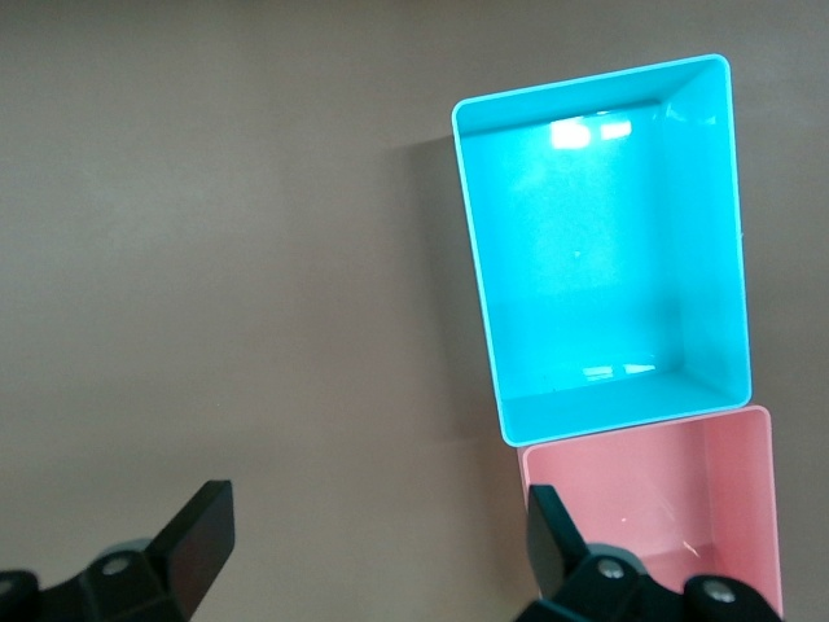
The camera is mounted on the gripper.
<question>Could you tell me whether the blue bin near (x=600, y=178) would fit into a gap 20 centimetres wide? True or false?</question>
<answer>False</answer>
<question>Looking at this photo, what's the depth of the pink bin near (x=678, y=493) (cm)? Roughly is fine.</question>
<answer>Approx. 59 centimetres</answer>
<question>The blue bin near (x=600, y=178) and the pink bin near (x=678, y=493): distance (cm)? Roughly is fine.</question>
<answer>Approx. 38 centimetres</answer>
